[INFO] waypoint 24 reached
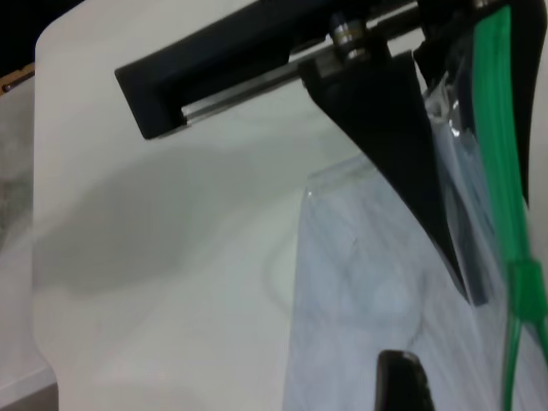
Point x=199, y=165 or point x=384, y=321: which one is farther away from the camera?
Point x=199, y=165 lies farther out.
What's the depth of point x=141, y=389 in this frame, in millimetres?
I'd estimate 395 millimetres.
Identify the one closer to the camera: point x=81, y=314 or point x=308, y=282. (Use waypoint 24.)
The closer one is point x=308, y=282.
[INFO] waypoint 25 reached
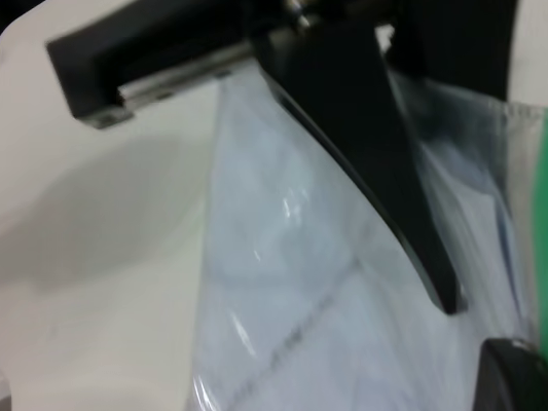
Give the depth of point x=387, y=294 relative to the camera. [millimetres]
Maybe 311 millimetres.
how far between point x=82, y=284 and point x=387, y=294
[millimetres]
Straight line: 215 millimetres.
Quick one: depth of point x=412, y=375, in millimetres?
It's about 287 millimetres away.
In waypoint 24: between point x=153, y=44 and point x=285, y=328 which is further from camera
Point x=153, y=44 is deeper.
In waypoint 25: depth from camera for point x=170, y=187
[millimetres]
Roughly 425 millimetres from the viewpoint.
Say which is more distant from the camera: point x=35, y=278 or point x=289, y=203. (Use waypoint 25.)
Point x=35, y=278 is the farther one.
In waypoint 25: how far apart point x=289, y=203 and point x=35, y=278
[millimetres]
Close to 200 millimetres.
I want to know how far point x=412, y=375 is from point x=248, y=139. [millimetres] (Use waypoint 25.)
Estimated: 191 millimetres.
